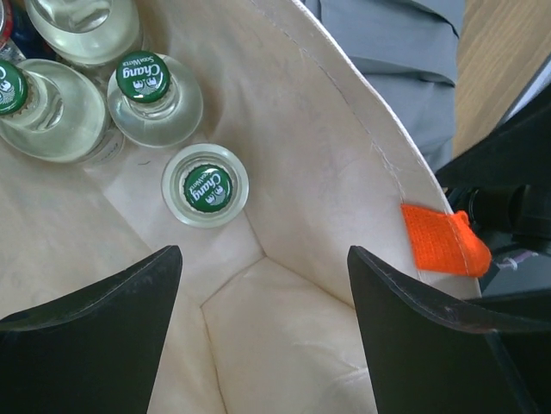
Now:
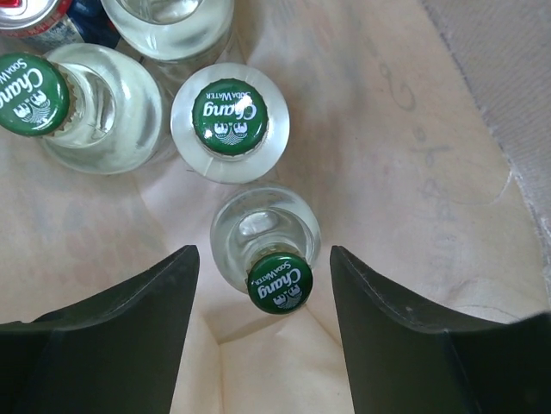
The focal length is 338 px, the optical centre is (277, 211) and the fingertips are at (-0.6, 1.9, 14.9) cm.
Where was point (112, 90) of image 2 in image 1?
[59, 91]
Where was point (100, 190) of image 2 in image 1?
[65, 187]
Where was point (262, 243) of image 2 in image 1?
[190, 168]
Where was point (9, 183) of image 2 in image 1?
out of view
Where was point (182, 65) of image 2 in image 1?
[109, 68]
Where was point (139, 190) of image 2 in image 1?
[100, 189]
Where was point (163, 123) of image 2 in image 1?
[104, 114]
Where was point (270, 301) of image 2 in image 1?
[203, 201]
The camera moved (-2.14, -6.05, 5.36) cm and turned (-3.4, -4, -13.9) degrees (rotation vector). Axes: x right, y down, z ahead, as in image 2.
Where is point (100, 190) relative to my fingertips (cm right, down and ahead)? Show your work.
In image 1: (65, 187)
Lens distortion: small
Corrected for the turn = (65, 187) rotated by (3.4, 4, 13.9) degrees = (108, 122)
Disparity in y = 122 - 190 = -68 px
Pixels from centre = 122 - 211 = -89 px
Depth = (focal length * move down - pixels from centre * move ahead) / disparity = (338 * (-6.05) - (-89) * 5.36) / (-68) = (-2044.9 - (-477.04)) / (-68) = -1567.86 / (-68) = 23.1 cm
Right of the camera = (x - centre x) * depth / focal length = (100 - 277) * 23.1 / 338 = -12.1 cm
Down from the camera = (y - centre y) * depth / focal length = (190 - 211) * 23.1 / 338 = -1.4 cm
Offset = (right, down, depth) - fingertips = (-12.1, -1.4, 23.1) - (-0.6, 1.9, 14.9) = (-11.5, -3.3, 8.2) cm
Would closing now pinch that exact spot? no
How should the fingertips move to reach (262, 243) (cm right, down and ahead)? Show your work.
In image 1: (190, 168)
Lens distortion: small
Corrected for the turn = (190, 168) rotated by (3.4, 4, 13.9) degrees = (229, 132)
Disparity in y = 132 - 243 = -111 px
Pixels from centre = 132 - 211 = -79 px
Depth = (focal length * move down - pixels from centre * move ahead) / disparity = (338 * (-6.05) - (-79) * 5.36) / (-111) = (-2044.9 - (-423.44)) / (-111) = -1621.46 / (-111) = 14.6 cm
Right of the camera = (x - centre x) * depth / focal length = (262 - 277) * 14.6 / 338 = -0.6 cm
Down from the camera = (y - centre y) * depth / focal length = (243 - 211) * 14.6 / 338 = 1.4 cm
Offset = (right, down, depth) - fingertips = (-0.6, 1.4, 14.6) - (-0.6, 1.9, 14.9) = (0.0, -0.5, -0.3) cm
Would closing now pinch that exact spot? yes
